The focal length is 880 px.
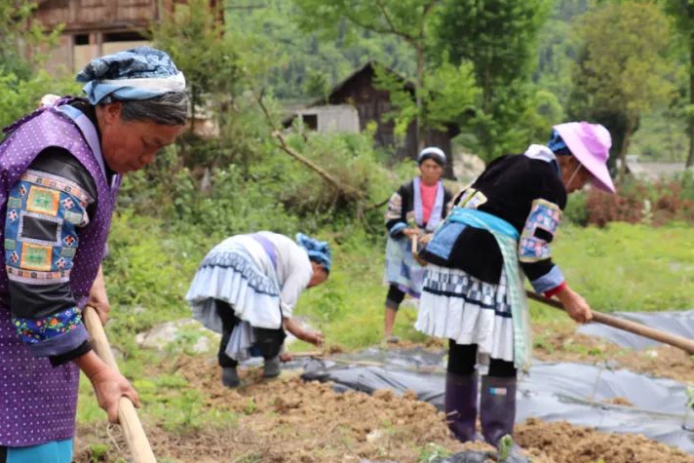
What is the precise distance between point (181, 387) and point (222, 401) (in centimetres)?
44

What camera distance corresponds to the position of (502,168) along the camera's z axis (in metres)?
3.84

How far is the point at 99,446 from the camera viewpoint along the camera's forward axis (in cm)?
334

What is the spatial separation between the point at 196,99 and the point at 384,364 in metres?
6.20

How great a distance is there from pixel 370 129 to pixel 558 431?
483 inches

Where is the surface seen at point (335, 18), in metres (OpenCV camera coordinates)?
(-0.29, -5.50, 22.79)

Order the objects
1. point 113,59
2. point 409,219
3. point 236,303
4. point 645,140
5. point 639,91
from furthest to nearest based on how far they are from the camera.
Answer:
point 645,140 → point 639,91 → point 409,219 → point 236,303 → point 113,59

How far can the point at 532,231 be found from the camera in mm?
3678

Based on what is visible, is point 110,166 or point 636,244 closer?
point 110,166

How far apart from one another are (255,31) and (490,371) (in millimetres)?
8821

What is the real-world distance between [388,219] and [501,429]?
121 inches

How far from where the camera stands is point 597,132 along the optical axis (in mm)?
3769

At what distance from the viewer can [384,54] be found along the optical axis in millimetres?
70226

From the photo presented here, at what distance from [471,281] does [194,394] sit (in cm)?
188

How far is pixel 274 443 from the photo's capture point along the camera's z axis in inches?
146

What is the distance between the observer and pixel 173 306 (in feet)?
26.3

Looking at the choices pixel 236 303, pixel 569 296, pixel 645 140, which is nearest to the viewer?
pixel 569 296

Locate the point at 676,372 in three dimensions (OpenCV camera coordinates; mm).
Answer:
(2332, 999, 6210)

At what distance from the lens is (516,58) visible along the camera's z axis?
22810mm

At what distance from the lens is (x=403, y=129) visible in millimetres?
21653

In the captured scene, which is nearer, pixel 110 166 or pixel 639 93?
pixel 110 166

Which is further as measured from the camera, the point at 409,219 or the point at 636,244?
the point at 636,244

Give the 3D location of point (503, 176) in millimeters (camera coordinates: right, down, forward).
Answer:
(671, -234, 3781)
